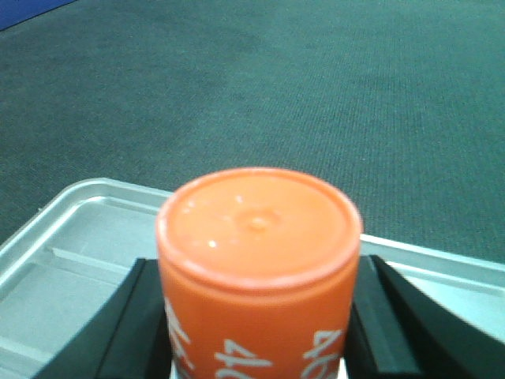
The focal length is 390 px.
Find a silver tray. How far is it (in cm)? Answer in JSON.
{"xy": [70, 237], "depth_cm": 18.3}
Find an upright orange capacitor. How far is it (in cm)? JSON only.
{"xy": [259, 260], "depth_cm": 7.1}
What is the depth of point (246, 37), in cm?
42.7
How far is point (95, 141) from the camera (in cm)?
25.0
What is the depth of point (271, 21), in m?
0.479
